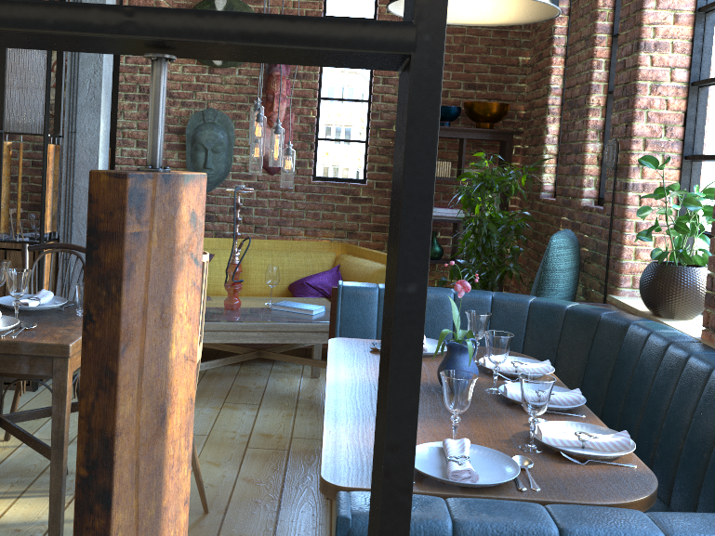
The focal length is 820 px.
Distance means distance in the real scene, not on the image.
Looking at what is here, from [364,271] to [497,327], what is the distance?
207cm

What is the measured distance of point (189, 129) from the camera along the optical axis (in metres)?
6.03

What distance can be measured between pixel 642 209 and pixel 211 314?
2251mm

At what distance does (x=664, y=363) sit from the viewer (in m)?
2.93

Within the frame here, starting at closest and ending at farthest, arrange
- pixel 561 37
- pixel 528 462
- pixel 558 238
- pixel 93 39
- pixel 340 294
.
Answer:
pixel 93 39
pixel 528 462
pixel 340 294
pixel 558 238
pixel 561 37

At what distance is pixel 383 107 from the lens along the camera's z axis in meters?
6.12

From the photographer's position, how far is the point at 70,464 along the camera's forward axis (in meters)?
3.57

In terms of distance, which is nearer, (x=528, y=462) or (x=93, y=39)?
(x=93, y=39)

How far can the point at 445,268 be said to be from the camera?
6.29 meters

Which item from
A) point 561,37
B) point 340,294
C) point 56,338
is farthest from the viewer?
point 561,37

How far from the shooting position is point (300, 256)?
601cm

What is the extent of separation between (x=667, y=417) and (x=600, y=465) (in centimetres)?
80

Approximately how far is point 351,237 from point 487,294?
260cm

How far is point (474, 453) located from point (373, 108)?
4.35 meters

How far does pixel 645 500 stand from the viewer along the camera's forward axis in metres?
1.93

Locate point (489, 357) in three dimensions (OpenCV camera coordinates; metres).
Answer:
(0.43, 0.29, 2.69)

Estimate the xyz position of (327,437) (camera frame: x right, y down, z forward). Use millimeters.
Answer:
(-77, 440, 2172)

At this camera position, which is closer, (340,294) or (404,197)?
(404,197)

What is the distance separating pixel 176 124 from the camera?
240 inches

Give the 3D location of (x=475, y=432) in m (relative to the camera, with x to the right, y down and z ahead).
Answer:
(0.32, 0.45, 2.30)

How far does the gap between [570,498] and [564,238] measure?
232cm

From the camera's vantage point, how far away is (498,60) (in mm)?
6092

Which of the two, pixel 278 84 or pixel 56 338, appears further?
pixel 278 84
